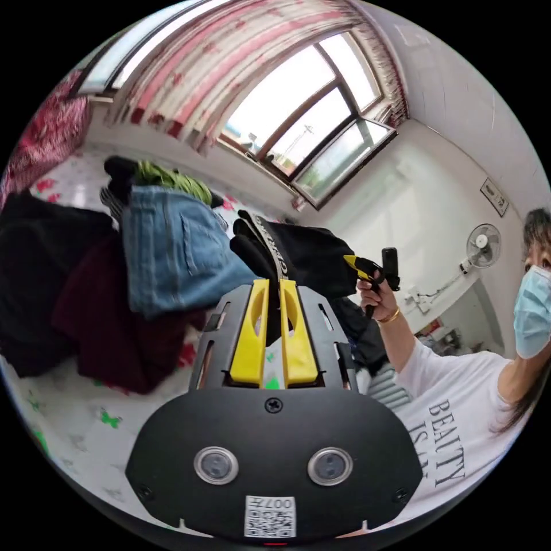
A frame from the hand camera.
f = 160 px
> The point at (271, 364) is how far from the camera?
51.7 centimetres
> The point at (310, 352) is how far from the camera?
7.2 centimetres
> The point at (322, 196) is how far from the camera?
174.7 centimetres
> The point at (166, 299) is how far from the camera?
23.9 centimetres
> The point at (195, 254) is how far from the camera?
30.8 centimetres
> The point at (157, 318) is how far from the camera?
24.6 centimetres
